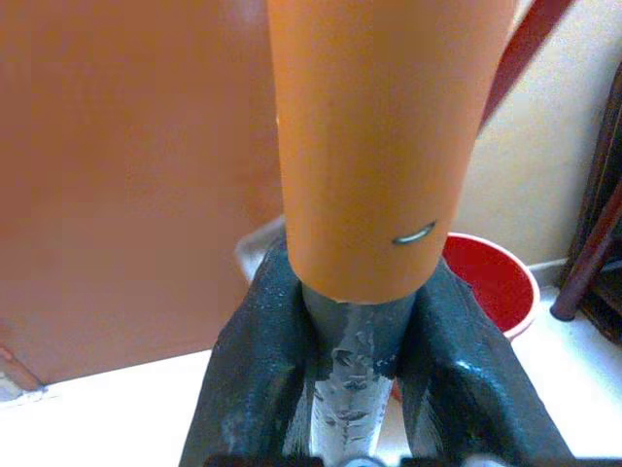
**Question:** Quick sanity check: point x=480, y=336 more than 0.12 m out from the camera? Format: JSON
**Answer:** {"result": false}

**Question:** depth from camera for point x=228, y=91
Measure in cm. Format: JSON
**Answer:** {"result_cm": 57.3}

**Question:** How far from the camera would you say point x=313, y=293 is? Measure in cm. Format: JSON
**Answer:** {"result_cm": 6.5}

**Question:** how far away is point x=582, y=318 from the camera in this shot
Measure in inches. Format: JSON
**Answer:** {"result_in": 36.1}

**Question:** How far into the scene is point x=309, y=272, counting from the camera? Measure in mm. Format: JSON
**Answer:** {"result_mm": 61}

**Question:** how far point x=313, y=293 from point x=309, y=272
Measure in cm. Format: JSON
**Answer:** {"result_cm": 0.6}

